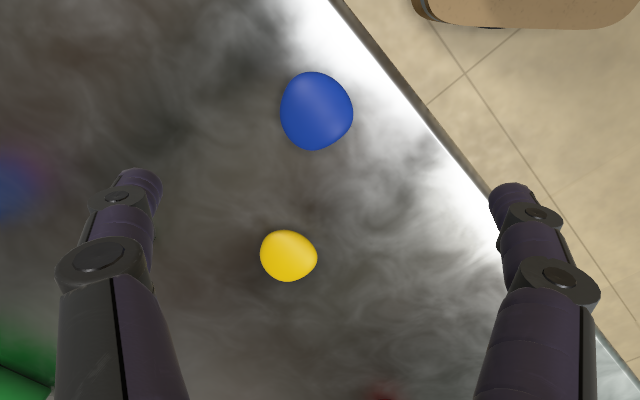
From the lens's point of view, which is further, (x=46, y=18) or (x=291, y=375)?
(x=291, y=375)

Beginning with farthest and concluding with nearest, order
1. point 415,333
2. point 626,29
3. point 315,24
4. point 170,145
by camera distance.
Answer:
point 626,29 → point 415,333 → point 170,145 → point 315,24

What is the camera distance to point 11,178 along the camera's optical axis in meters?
0.292

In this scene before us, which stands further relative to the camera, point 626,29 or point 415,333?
point 626,29

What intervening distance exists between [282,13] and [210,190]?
0.503 ft

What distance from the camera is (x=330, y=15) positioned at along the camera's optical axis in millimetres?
224

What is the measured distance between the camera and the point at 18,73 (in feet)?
0.811

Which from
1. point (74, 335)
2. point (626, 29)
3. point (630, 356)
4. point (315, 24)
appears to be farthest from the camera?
point (630, 356)

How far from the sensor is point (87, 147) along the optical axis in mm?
275

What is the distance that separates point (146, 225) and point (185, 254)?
24.3 centimetres

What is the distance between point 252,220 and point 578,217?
1451 millimetres

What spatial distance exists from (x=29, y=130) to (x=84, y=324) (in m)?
0.289

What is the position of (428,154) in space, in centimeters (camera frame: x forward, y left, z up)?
(27.2, -8.9, 3.7)

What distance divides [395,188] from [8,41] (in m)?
0.308

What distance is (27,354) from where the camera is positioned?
16.38 inches

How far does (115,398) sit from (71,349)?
0.056 ft

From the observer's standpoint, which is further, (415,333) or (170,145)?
(415,333)

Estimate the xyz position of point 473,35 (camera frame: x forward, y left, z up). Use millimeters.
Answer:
(986, -454, 486)

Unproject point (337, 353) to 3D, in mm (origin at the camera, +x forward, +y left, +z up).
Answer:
(402, -21, -185)

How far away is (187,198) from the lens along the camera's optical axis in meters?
0.298

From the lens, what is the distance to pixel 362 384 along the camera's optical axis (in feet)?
1.420

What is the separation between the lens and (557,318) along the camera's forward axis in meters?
0.071

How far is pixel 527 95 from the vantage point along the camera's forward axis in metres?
1.068
